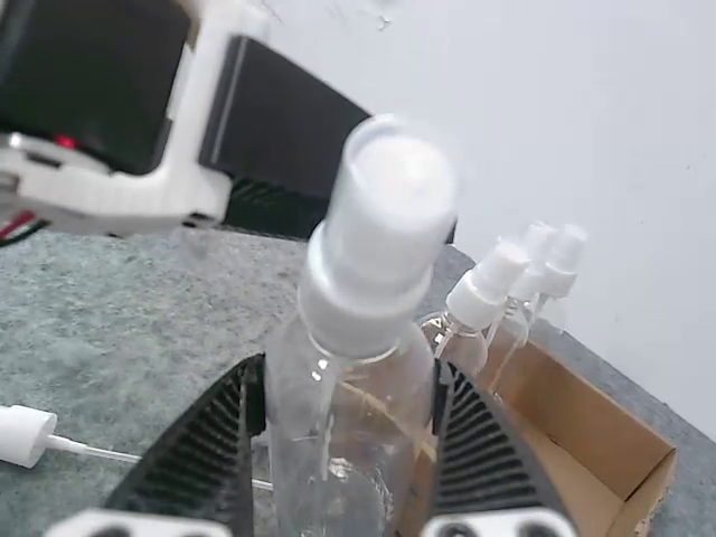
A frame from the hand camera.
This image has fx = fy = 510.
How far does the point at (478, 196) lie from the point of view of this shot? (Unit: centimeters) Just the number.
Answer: 54.5
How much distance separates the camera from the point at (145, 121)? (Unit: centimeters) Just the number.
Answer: 8.3
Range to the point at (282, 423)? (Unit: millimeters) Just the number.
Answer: 120
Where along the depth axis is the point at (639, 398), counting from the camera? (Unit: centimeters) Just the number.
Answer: 44.0
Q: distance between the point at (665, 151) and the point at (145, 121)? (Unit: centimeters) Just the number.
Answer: 45.0
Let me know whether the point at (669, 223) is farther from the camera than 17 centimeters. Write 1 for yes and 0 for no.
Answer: 1
